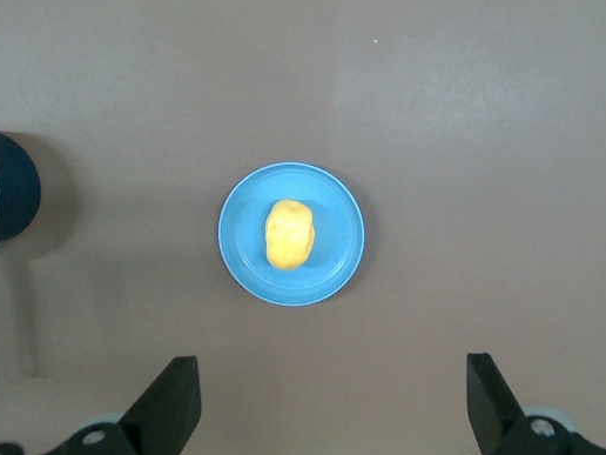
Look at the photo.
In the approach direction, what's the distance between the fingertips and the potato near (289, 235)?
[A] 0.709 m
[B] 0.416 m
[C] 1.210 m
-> B
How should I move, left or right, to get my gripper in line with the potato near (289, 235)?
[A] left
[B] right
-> A
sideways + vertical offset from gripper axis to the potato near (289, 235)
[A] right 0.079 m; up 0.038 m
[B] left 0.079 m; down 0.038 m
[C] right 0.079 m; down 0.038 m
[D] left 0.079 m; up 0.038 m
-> B
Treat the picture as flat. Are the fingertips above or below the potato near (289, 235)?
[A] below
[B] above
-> A
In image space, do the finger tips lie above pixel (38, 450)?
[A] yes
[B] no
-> A
